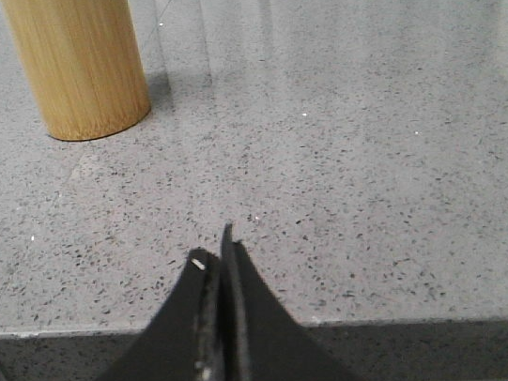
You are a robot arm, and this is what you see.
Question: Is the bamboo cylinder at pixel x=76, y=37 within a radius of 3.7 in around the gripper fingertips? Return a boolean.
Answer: false

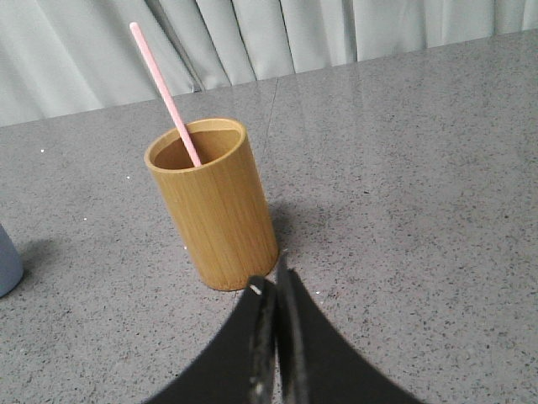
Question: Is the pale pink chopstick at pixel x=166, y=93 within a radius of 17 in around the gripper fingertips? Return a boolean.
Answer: true

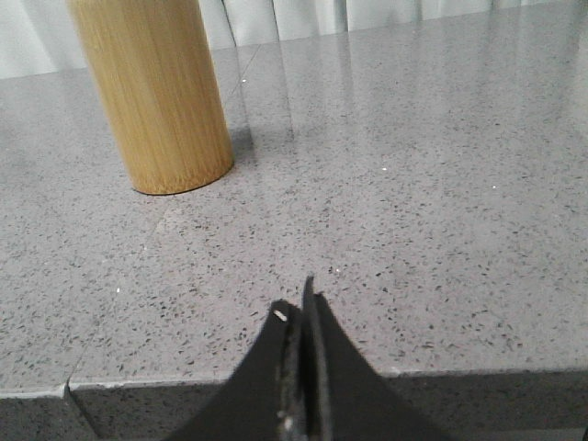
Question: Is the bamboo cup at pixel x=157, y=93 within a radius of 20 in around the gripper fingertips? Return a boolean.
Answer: true

